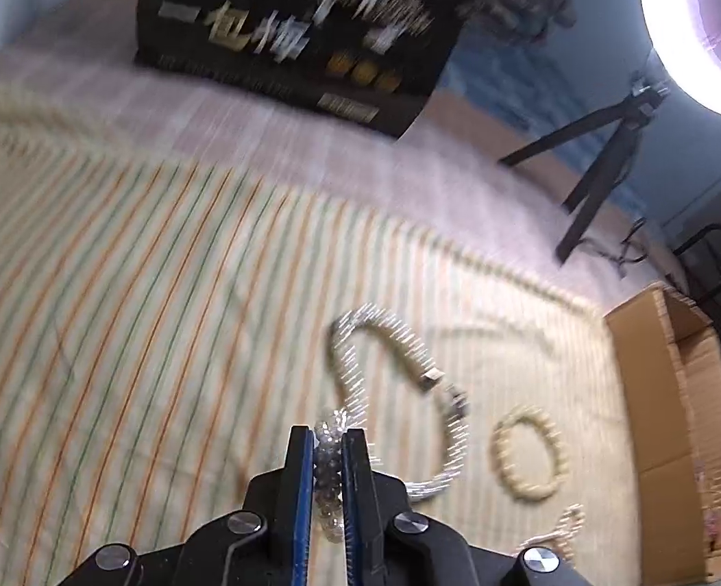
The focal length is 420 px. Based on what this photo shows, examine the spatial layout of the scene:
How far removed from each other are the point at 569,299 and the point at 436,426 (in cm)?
18.9

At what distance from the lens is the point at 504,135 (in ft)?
1.561

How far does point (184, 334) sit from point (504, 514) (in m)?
0.190

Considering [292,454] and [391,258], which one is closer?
[292,454]

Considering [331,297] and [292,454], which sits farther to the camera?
[331,297]

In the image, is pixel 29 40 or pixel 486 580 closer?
pixel 486 580

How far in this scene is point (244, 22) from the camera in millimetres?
252

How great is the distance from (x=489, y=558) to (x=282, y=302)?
0.520 feet

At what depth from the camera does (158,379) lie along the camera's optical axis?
0.517 ft

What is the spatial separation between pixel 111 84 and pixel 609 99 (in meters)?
1.843

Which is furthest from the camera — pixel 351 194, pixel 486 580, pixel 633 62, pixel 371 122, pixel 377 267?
pixel 633 62

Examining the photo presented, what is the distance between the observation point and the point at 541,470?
226 millimetres

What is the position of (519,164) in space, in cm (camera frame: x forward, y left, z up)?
(44.9, -18.5, 15.1)

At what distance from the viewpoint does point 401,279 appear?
25.1 centimetres

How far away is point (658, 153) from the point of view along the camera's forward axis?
5.095ft

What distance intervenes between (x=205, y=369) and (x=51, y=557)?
4.10 inches

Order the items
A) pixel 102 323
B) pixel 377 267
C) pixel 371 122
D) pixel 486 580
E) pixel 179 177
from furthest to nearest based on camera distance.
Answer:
pixel 371 122 → pixel 377 267 → pixel 179 177 → pixel 102 323 → pixel 486 580

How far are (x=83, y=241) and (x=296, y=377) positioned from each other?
0.123 metres

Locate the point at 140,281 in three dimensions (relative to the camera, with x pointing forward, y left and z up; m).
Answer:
(0.175, 0.100, 0.007)

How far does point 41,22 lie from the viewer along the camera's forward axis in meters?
0.241

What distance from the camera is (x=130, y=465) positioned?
0.135 meters

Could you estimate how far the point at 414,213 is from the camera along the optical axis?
29.5cm

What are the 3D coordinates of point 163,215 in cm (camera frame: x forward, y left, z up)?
(19.9, 10.0, 4.2)
